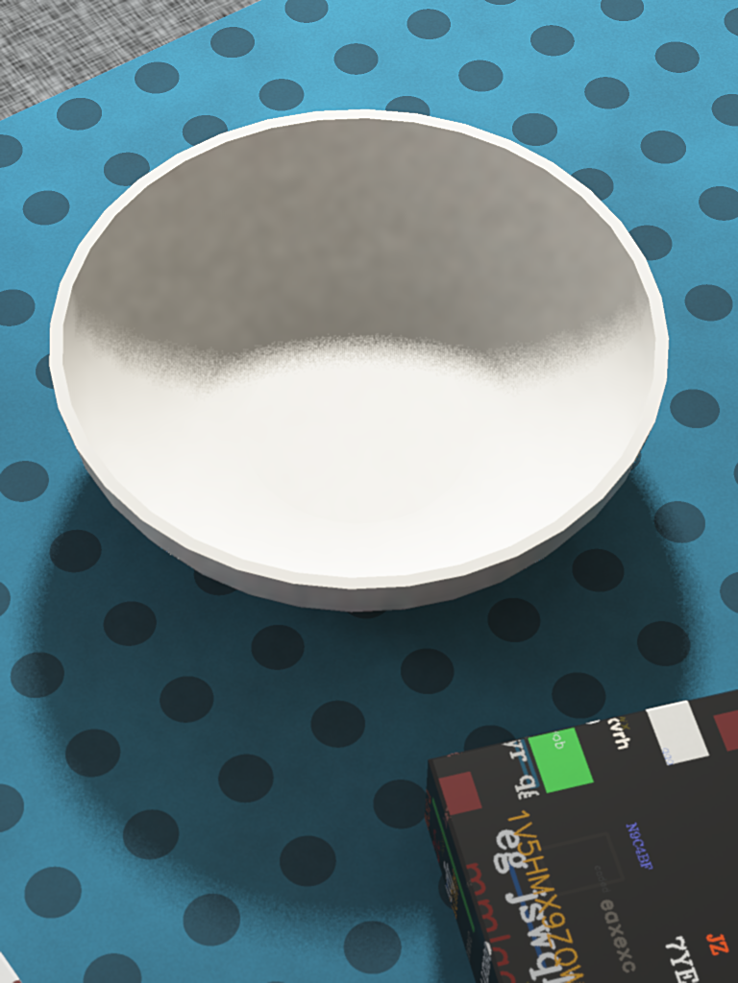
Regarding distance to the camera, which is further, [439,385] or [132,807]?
[439,385]

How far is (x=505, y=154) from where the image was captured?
0.60m

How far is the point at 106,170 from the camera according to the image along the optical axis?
65.2cm

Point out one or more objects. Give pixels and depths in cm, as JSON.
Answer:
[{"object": "bowl", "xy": [358, 358], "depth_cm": 61.0}]

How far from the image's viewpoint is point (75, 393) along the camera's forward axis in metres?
0.57

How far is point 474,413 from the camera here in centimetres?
60.0

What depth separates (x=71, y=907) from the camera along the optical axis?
0.53 meters

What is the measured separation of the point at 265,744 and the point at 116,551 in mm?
64

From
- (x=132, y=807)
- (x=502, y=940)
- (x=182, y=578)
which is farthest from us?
(x=182, y=578)

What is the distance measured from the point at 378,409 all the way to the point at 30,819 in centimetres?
13.6

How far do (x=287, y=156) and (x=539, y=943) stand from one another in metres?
0.22

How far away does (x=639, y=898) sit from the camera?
496mm

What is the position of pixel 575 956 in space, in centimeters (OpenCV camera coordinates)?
(4.2, 9.4, 48.8)

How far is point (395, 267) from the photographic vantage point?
0.62m

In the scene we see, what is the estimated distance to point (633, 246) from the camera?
582mm

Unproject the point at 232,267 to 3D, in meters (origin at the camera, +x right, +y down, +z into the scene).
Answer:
(-0.035, -0.057, 0.614)

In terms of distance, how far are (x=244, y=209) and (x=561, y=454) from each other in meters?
0.10

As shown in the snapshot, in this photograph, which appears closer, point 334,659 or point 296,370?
point 334,659
